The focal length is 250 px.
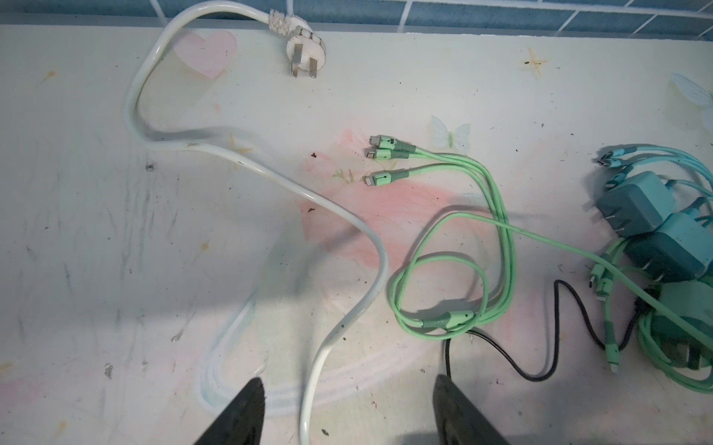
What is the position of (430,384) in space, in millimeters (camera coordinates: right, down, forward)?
(63, 99, 186)

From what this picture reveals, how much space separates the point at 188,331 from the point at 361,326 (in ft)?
0.396

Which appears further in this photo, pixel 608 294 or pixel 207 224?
pixel 608 294

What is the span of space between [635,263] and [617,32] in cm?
30.7

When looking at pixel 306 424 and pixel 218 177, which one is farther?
pixel 218 177

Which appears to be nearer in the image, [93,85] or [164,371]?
[164,371]

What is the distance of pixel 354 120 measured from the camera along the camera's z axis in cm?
22.6

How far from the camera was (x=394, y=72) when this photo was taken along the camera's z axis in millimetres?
245

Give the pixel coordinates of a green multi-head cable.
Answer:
(498,231)

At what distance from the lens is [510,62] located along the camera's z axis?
0.271 meters

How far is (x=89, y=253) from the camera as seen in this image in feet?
0.568

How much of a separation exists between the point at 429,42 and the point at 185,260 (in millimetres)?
300

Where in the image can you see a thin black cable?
[555,327]

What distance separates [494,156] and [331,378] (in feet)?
0.773

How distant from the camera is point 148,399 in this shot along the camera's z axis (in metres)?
0.160

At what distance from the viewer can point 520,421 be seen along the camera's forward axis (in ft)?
0.623

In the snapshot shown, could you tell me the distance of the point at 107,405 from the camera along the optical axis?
156 mm

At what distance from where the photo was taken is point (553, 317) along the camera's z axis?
21.3 cm

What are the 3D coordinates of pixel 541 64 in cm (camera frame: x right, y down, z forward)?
(21.6, -18.5, 27.7)
